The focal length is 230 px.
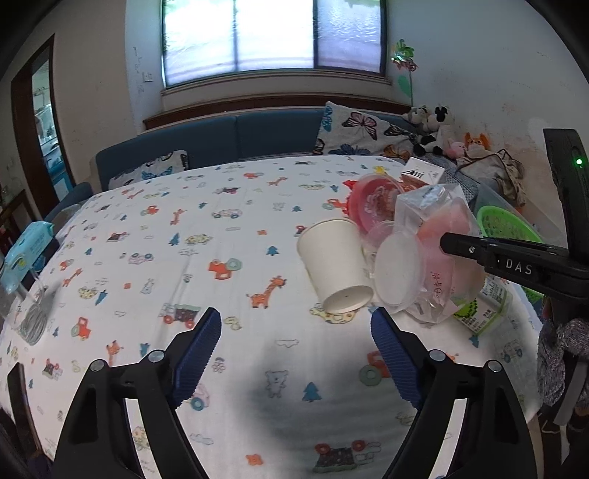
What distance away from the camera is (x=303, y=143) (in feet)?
3.982

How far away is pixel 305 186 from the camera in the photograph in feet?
1.458

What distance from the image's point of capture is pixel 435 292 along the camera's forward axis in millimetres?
180

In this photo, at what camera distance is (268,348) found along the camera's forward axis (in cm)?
20.3

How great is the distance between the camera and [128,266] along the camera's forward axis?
0.288m

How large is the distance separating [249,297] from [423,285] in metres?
0.185

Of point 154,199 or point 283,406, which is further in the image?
point 154,199

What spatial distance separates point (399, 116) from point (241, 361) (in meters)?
1.642

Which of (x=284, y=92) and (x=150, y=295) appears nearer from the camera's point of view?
(x=150, y=295)

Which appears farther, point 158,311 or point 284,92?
point 284,92

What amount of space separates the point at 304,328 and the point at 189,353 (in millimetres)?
156

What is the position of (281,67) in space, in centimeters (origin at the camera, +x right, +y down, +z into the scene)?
(-10.6, -160.6, 151.0)

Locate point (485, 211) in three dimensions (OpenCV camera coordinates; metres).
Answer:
(0.450, -0.092, 0.386)

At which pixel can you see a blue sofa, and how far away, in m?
(236, 136), 1.164 m

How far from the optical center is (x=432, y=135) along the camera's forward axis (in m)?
1.078

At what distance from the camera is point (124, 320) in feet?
0.706

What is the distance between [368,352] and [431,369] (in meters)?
0.143

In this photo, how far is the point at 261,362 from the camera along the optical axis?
0.191 meters
